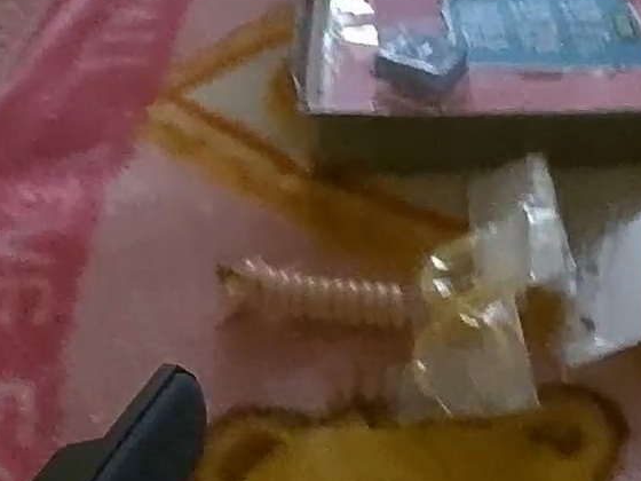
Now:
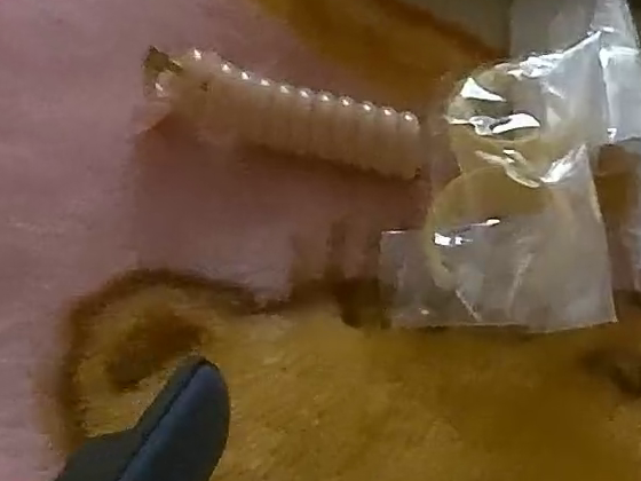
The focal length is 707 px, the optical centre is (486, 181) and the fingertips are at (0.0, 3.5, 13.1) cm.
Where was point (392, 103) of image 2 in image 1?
[383, 280]
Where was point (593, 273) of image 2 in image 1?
[521, 377]
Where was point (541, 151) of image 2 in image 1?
[483, 298]
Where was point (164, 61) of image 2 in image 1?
[229, 271]
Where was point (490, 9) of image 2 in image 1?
[453, 189]
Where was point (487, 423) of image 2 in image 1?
[465, 480]
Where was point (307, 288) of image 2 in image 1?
[342, 408]
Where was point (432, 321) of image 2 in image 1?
[422, 418]
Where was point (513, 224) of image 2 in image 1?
[466, 351]
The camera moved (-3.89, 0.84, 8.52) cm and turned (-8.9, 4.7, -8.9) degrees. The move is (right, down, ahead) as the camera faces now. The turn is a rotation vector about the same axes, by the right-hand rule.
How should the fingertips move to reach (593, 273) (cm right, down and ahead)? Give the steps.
In image 1: (521, 377)
Lens distortion: small
With the camera's turn undone = (521, 377) rotated by (8.9, -4.7, 8.9) degrees = (441, 262)
Parallax in x = 441 − 593 = -152 px
Pixels from centre = 441 − 486 = -45 px
Depth = (focal length × move right − pixels from centre × move ahead) / parallax = (707 × (-3.89) − (-45) × 8.52) / (-152) = (-2750.23 − (-383.4)) / (-152) = -2366.83 / (-152) = 15.6 cm
Right of the camera = (x − centre x) × depth / focal length = (593 − 486) × 15.6 / 707 = 2.4 cm
Down from the camera = (y − centre y) × depth / focal length = (273 − 181) × 15.6 / 707 = 2.0 cm
From the fingertips = (right, down, depth) − fingertips = (2.4, 2.0, 15.6) − (0.0, 3.5, 13.1) = (2.4, -1.5, 2.5) cm
Would the fingertips close on that exact spot? no
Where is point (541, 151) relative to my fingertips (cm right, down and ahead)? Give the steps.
In image 1: (483, 298)
Lens distortion: small
With the camera's turn undone = (483, 298) rotated by (8.9, -4.7, 8.9) degrees = (416, 181)
Parallax in x = 416 − 541 = -125 px
Pixels from centre = 416 − 486 = -70 px
Depth = (focal length × move right − pixels from centre × move ahead) / parallax = (707 × (-3.89) − (-70) × 8.52) / (-125) = (-2750.23 − (-596.4)) / (-125) = -2153.83 / (-125) = 17.2 cm
Right of the camera = (x − centre x) × depth / focal length = (541 − 486) × 17.2 / 707 = 1.3 cm
Down from the camera = (y − centre y) × depth / focal length = (151 − 181) × 17.2 / 707 = -0.7 cm
From the fingertips = (right, down, depth) − fingertips = (1.3, -0.7, 17.2) − (0.0, 3.5, 13.1) = (1.3, -4.2, 4.1) cm
Would the fingertips close on that exact spot? no
